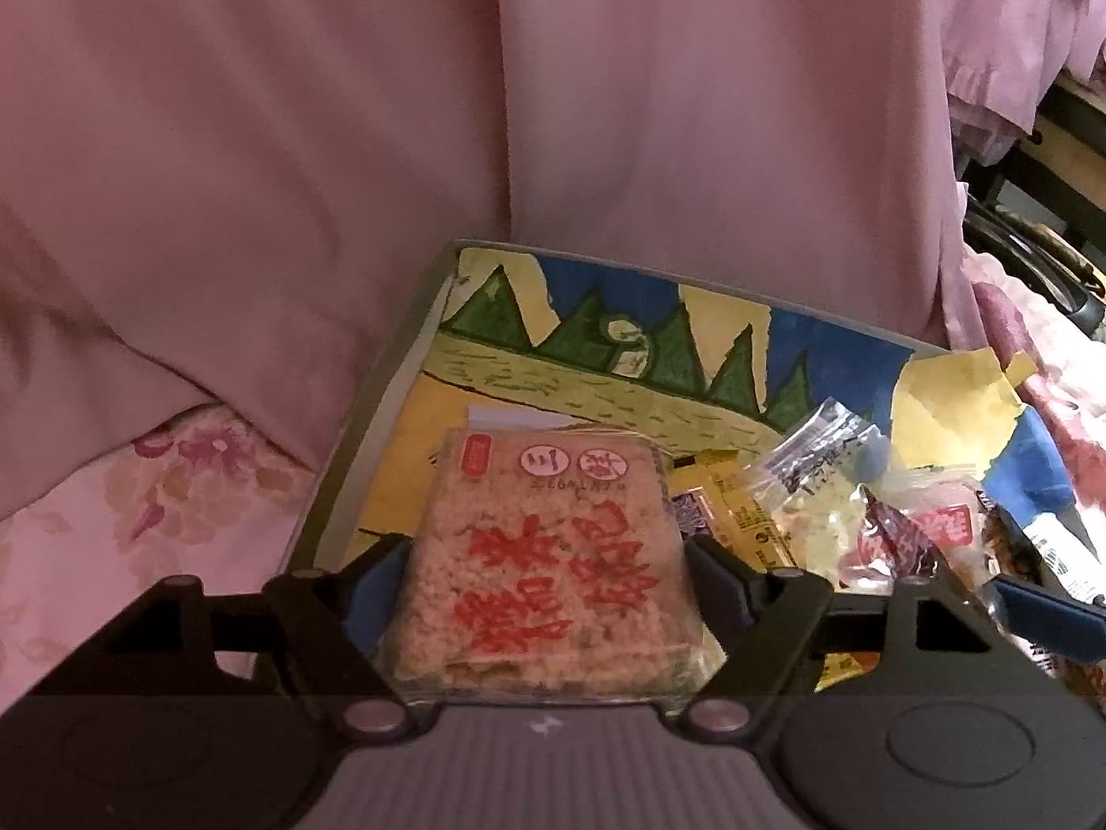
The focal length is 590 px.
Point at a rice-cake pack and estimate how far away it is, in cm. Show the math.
Position in the image: (553, 543)
Endpoints: (408, 560), (686, 567)
Size in the image = √((686 - 408)² + (567 - 560)²) = 278 px
True size ≈ 6.4 cm
Distance = focal length × true size / size in the image = 590 × 6.4 / 278 = 13.6 cm
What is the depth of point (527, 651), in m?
0.117
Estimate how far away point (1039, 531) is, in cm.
22.4
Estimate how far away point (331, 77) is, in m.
0.219
